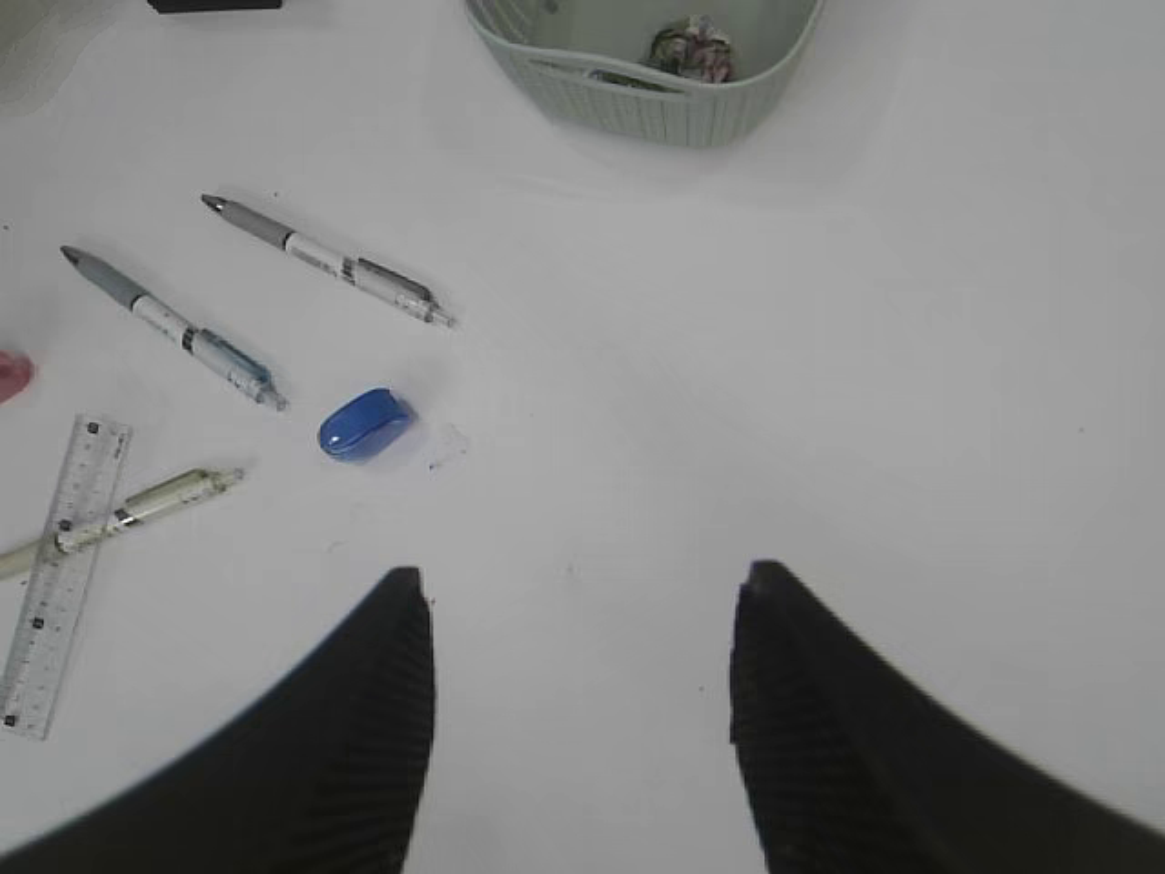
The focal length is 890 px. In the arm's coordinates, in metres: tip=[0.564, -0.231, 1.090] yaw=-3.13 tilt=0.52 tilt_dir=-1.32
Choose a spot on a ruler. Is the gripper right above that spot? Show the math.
Ruler: at (51, 583)
Spot straight below the gripper: (652, 501)
Error right in the picture ≈ -0.298 m
Error up in the picture ≈ -0.041 m
Picture right, in the arm's axes = (cos(yaw), sin(yaw)) = (cos(-3.13), sin(-3.13)) = (-1.000, -0.012)
Picture up, in the arm's axes = (-sin(yaw), cos(yaw)) = (0.012, -1.000)
Move = error right × picture right + error up × picture up = -0.298 × (-1.000, -0.012) + (-0.041) × (0.012, -1.000) = (0.298, 0.045) m
Target = tip + move = (0.564, -0.231) + (0.298, 0.045) = (0.862, -0.186) m
Distance to move = √(0.298² + 0.045²) = 0.301 m
Lined up (within 0.02 m)? 0.301 ≥ 0.02, so no
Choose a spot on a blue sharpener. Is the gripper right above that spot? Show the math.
Blue sharpener: at (366, 419)
Spot straight below the gripper: (652, 501)
Error right in the picture ≈ -0.130 m
Error up in the picture ≈ 0.039 m
Picture right, in the arm's axes = (cos(yaw), sin(yaw)) = (cos(-3.13), sin(-3.13)) = (-1.000, -0.012)
Picture up, in the arm's axes = (-sin(yaw), cos(yaw)) = (0.012, -1.000)
Move = error right × picture right + error up × picture up = -0.130 × (-1.000, -0.012) + 0.039 × (0.012, -1.000) = (0.130, -0.037) m
Target = tip + move = (0.564, -0.231) + (0.130, -0.037) = (0.694, -0.268) m
Distance to move = √(0.130² + (-0.037)²) = 0.135 m
Lined up (within 0.02 m)? 0.135 ≥ 0.02, so no
